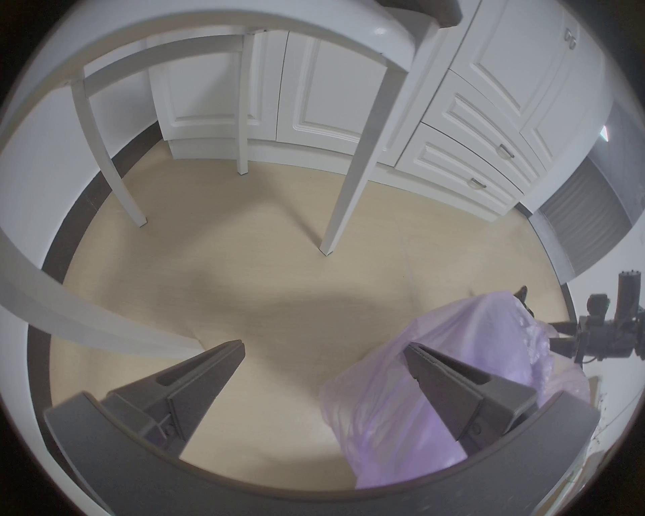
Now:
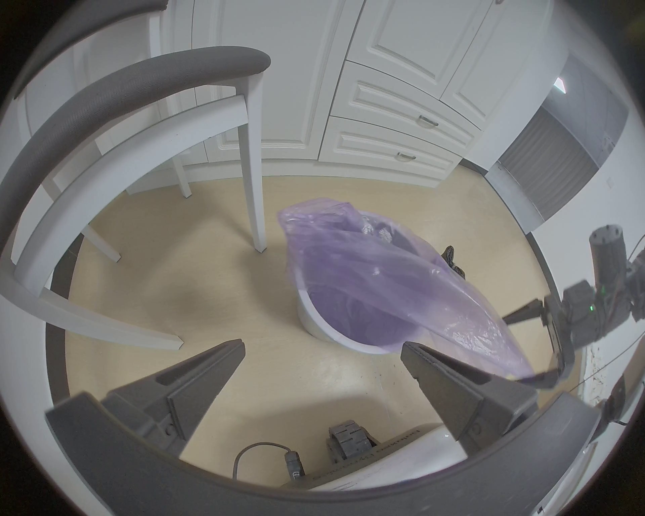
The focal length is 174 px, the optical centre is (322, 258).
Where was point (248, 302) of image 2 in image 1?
[303, 315]
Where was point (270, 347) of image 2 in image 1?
[323, 379]
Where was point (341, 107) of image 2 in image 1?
[434, 116]
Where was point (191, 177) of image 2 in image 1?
[253, 155]
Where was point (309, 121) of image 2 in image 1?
[398, 122]
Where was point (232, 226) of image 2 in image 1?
[292, 217]
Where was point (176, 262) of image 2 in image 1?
[215, 243]
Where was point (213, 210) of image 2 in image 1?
[271, 194]
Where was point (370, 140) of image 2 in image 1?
[450, 158]
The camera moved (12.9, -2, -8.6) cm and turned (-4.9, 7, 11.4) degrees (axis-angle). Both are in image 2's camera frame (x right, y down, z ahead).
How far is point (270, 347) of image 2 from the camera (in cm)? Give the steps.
In image 1: (323, 379)
Lens distortion: too large to triangulate
Depth by eye ≈ 37.3 cm
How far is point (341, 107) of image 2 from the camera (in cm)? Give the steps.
In image 1: (434, 116)
Lens distortion: too large to triangulate
Depth by eye ≈ 44.0 cm
